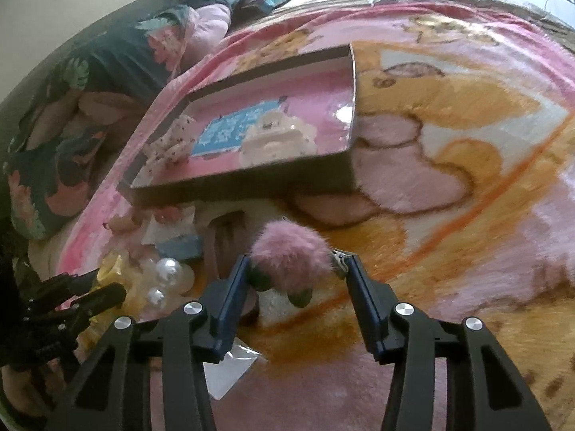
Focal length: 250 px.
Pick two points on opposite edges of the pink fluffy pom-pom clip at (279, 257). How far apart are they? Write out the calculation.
Actual span ≈ 4.0 cm
Endpoints: (251, 245), (325, 277)
Apparent span = √((325 - 251)² + (277 - 245)²) = 81 px
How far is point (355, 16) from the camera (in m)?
0.471
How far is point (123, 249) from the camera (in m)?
0.237
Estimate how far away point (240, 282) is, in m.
0.095
